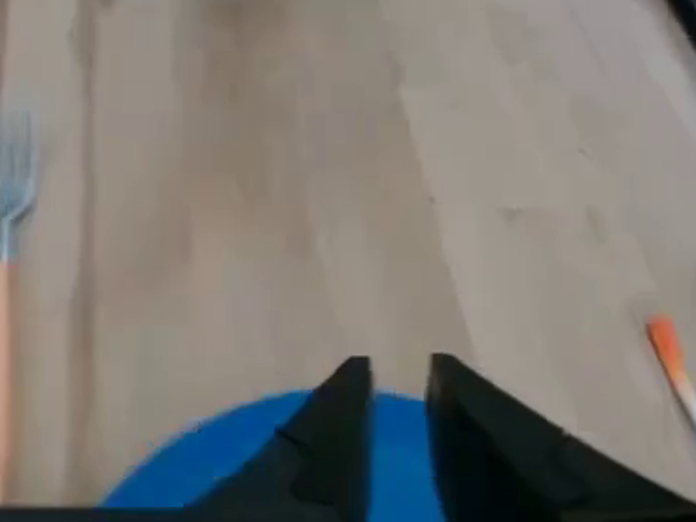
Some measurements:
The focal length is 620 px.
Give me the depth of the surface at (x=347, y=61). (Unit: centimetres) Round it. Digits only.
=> 40
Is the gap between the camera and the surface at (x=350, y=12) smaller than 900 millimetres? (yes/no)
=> yes
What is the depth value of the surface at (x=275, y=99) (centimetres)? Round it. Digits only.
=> 37
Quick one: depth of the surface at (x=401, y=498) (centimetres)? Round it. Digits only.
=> 26
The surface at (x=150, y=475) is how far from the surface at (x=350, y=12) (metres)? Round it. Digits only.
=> 0.33
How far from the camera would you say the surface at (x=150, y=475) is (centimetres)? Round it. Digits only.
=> 24
